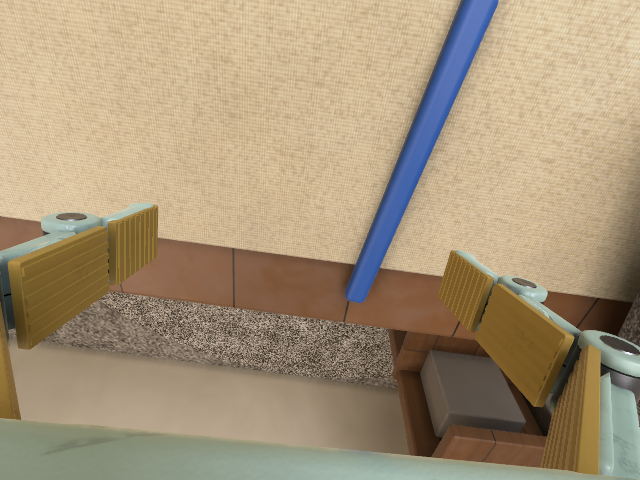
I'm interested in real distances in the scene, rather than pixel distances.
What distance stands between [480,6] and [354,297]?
0.276 meters

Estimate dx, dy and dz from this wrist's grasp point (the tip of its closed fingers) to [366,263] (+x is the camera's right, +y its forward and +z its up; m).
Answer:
(0.057, 0.141, -0.017)

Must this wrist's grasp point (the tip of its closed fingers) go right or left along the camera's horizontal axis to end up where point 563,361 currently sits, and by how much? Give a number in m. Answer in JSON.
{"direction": "right", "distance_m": 0.097}

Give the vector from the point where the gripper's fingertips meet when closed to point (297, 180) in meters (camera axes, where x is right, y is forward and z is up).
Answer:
(-0.013, 0.112, 0.065)

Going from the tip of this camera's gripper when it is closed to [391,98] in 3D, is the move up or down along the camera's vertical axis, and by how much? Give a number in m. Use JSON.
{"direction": "up", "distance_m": 0.126}

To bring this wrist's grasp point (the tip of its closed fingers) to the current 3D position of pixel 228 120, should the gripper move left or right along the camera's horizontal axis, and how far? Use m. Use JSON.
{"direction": "left", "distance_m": 0.073}

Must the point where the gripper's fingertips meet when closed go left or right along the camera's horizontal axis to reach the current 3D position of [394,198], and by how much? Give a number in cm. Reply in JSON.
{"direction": "right", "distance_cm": 7.8}

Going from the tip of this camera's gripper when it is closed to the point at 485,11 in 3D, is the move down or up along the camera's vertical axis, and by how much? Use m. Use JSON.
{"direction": "up", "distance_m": 0.169}

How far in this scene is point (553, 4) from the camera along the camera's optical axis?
23.4cm

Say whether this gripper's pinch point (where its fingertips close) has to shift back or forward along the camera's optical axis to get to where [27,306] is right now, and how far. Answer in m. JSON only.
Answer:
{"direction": "back", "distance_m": 0.095}

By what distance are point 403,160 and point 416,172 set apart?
0.016 m

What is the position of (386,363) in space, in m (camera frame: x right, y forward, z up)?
(0.314, 1.529, -0.583)

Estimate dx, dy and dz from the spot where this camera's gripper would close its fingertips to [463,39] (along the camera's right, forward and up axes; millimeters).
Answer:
(113, 37, 154)

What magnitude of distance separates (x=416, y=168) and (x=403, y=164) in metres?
0.012

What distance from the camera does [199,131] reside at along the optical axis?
0.294 m

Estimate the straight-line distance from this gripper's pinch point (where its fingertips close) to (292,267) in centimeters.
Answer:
17.6

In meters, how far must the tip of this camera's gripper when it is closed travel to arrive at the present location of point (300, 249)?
0.152

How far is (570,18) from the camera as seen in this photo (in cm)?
23.8

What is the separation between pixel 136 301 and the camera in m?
1.416

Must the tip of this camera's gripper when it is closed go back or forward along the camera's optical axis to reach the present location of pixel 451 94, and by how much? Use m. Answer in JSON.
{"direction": "forward", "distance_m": 0.056}
